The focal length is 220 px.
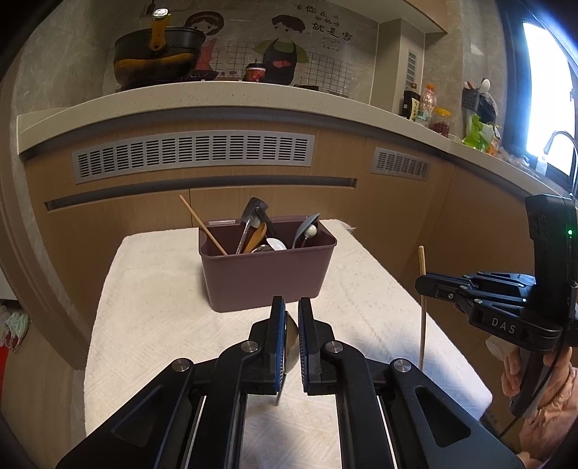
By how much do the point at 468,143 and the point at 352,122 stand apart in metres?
0.765

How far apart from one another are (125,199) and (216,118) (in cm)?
27.7

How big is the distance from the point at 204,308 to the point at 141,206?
311 millimetres

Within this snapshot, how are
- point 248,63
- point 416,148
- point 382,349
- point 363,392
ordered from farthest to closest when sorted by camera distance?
point 248,63, point 416,148, point 382,349, point 363,392

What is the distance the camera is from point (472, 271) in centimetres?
60.5

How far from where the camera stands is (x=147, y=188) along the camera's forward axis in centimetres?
42.0

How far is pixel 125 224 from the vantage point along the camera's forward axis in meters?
0.432

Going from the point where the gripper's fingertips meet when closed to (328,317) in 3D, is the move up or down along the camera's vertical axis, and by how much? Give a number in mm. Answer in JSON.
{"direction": "down", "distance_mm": 78}

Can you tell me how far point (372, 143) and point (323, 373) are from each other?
61.5cm

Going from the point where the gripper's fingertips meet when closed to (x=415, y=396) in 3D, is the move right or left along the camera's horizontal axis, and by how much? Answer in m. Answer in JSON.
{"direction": "right", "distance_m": 0.038}

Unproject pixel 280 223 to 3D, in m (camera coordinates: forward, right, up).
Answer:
(0.346, -0.015, 0.032)

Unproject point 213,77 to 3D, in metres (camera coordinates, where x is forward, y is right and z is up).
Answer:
(0.728, -0.333, 0.729)

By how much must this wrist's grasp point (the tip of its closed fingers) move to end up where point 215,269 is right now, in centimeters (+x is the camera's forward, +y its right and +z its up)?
(13.0, -9.0, 0.4)

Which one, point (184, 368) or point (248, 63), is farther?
point (248, 63)

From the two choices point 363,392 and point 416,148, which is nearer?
point 363,392

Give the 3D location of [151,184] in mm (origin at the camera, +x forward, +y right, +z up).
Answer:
(420, -314, 135)

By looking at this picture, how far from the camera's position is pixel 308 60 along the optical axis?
796 millimetres

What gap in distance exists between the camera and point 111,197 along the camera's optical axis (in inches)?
15.40

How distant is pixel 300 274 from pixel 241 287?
8.6 cm

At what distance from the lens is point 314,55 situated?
0.785 meters

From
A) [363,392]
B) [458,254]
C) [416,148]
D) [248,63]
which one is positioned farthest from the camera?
[248,63]

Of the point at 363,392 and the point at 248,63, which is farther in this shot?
the point at 248,63

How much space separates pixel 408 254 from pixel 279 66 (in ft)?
3.425

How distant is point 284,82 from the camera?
0.839m

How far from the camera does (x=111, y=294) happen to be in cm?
27.9

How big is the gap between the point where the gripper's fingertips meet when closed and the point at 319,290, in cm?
23.8

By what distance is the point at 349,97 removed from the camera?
966mm
